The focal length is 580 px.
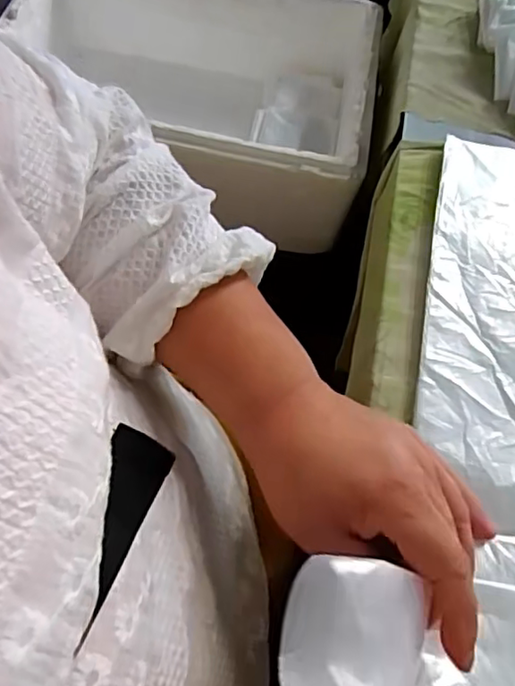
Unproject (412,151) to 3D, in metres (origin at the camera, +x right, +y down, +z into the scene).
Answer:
(0.129, -0.163, 0.474)

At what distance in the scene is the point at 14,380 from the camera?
203 mm

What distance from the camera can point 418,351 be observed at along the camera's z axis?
40.9 centimetres

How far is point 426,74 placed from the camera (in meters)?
0.508

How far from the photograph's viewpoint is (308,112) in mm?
655

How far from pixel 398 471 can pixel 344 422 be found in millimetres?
34

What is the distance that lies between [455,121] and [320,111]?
21.2 centimetres

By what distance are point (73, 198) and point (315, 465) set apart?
0.185 meters

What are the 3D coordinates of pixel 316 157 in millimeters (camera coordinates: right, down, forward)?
(54, -177, 527)

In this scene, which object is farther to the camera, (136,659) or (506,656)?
(506,656)

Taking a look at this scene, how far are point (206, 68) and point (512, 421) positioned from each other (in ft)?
1.908

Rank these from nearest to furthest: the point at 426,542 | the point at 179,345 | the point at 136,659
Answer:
the point at 136,659, the point at 426,542, the point at 179,345

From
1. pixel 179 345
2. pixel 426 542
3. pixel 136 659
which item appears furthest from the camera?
pixel 179 345

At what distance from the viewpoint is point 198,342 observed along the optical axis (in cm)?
33.5

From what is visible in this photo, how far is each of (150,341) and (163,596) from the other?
0.404ft

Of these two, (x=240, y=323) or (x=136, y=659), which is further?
(x=240, y=323)

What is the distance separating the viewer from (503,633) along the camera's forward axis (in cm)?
35.4

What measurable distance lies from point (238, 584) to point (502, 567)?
0.515 feet

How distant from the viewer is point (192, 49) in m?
0.707

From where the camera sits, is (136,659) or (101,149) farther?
(101,149)

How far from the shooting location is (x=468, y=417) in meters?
0.392

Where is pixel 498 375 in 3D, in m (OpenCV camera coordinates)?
(0.155, 0.016, 0.402)

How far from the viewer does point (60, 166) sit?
0.882 ft
